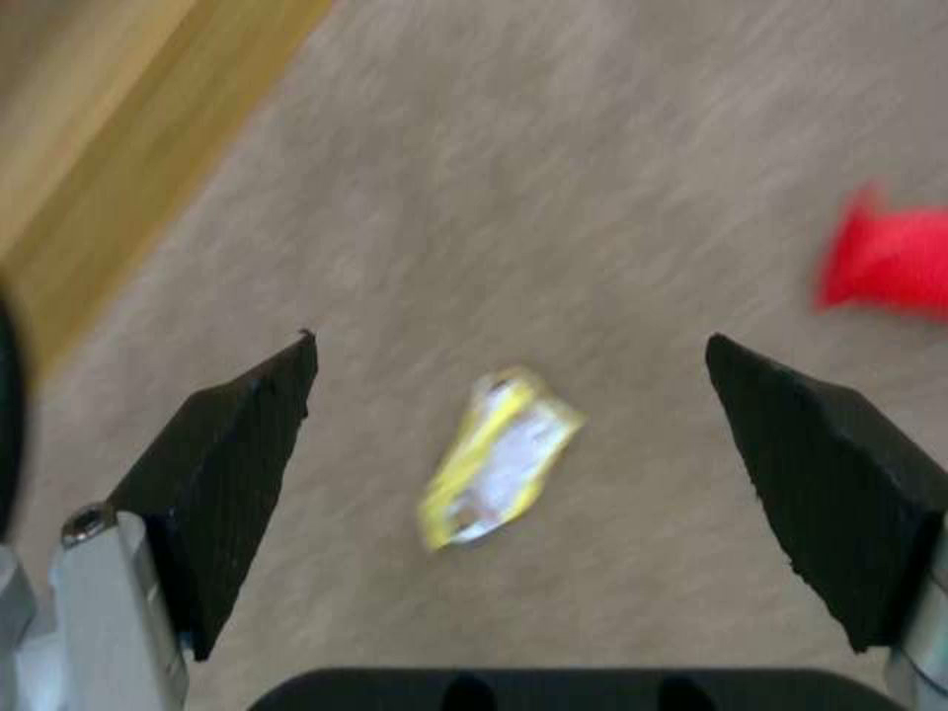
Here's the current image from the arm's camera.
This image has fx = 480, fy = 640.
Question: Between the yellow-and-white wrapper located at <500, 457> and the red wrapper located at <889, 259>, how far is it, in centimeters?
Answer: About 23.6 cm.

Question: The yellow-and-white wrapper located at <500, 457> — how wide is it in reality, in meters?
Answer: About 0.063 m.

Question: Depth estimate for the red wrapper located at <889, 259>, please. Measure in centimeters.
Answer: About 26.3 cm.

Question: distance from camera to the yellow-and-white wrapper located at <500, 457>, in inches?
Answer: About 12.3 in.

